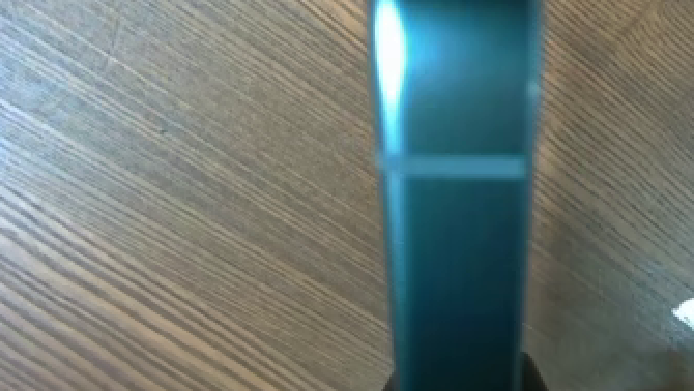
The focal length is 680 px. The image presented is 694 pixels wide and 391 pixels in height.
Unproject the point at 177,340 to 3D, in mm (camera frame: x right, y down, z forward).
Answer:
(-67, 59, 296)

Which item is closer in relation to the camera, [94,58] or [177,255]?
[94,58]

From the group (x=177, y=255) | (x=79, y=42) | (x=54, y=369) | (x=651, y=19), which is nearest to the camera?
(x=651, y=19)

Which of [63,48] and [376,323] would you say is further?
[376,323]

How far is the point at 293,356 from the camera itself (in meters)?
0.295

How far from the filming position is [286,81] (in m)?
0.252

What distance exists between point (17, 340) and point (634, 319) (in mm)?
255

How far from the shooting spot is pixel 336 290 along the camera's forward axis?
0.923 ft

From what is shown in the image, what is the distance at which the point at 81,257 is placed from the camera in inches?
11.20

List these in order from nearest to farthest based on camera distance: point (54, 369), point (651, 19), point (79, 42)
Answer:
point (651, 19), point (79, 42), point (54, 369)

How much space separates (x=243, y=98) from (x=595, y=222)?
0.477 ft

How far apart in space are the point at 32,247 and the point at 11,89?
0.062m

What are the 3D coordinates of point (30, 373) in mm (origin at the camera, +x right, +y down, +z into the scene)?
(-127, 72, 307)

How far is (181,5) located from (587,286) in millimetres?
191

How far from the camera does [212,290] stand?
28.6 centimetres

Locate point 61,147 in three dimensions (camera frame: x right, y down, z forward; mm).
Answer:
(-103, -18, 268)

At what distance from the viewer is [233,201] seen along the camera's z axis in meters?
0.271

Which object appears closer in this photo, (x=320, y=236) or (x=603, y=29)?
(x=603, y=29)

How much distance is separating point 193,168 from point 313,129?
4.8cm

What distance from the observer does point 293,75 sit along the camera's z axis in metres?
0.251

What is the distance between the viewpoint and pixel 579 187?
256 millimetres

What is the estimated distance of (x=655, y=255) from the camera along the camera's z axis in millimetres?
264

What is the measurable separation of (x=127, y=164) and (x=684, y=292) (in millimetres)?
230
